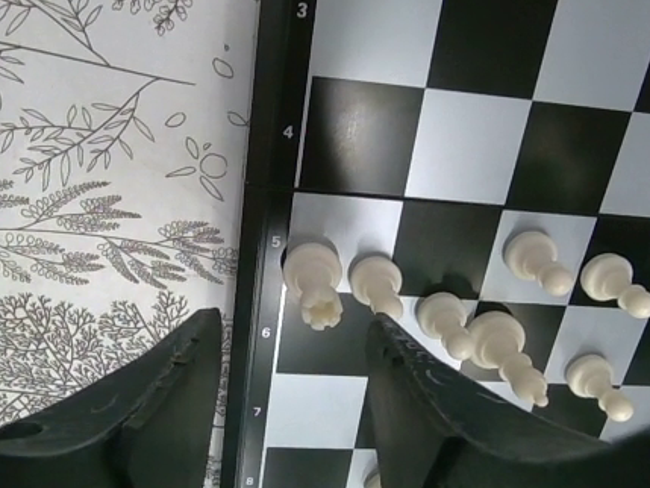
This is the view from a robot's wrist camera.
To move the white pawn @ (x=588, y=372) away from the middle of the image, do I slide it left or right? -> right
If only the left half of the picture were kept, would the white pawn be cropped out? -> yes
